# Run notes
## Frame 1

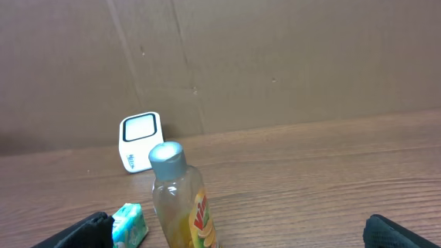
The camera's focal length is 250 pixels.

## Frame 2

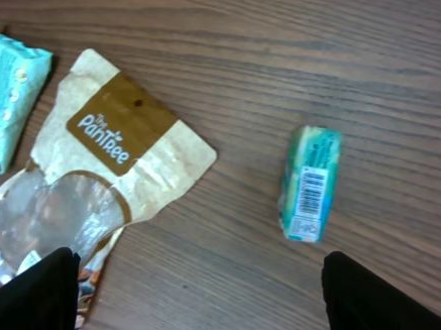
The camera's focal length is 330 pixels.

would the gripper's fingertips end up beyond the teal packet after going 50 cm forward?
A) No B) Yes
B)
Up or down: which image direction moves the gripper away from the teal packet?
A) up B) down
B)
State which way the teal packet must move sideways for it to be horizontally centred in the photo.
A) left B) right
B)
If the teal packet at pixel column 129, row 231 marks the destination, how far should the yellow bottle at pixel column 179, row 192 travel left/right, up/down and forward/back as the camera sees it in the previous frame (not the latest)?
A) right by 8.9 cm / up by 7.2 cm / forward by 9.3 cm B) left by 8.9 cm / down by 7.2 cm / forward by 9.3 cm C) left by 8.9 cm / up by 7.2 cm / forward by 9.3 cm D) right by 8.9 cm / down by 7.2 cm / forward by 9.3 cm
B)
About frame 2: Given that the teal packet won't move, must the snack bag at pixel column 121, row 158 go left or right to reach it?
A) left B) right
A)
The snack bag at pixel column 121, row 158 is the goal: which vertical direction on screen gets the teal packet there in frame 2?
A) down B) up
A)
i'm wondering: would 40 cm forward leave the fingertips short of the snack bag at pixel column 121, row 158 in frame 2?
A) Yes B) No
B)
